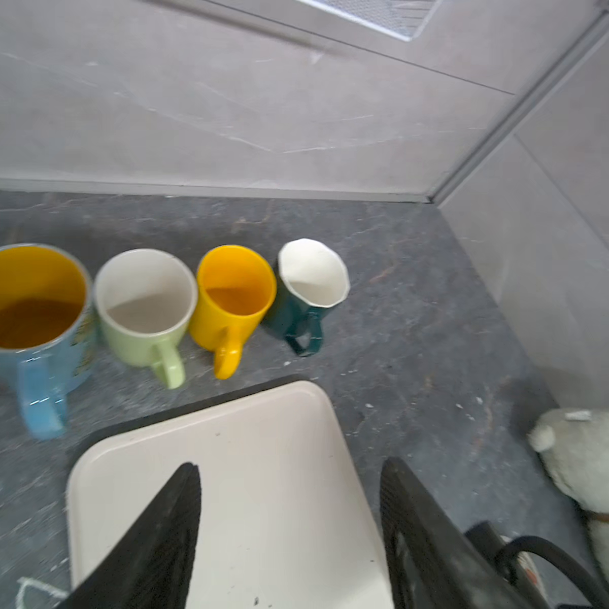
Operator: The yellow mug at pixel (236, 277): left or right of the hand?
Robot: left
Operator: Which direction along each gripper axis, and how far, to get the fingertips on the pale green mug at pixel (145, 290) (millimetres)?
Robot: left by 146, down by 70, forward by 251
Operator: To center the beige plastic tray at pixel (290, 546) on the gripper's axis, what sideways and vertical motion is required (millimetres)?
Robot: right by 1, down by 273
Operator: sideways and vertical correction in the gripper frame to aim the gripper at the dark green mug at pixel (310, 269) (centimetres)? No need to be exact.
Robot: right by 3, down by 8
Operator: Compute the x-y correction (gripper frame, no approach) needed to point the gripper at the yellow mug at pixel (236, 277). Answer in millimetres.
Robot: left by 60, down by 78
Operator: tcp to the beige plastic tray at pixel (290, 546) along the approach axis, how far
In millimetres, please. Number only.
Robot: 131
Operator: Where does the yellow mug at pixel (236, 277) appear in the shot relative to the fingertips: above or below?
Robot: above
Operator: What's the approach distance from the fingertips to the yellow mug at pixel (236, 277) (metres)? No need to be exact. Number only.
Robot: 0.30
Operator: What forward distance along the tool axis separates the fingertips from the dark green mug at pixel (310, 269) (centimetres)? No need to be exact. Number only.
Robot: 32
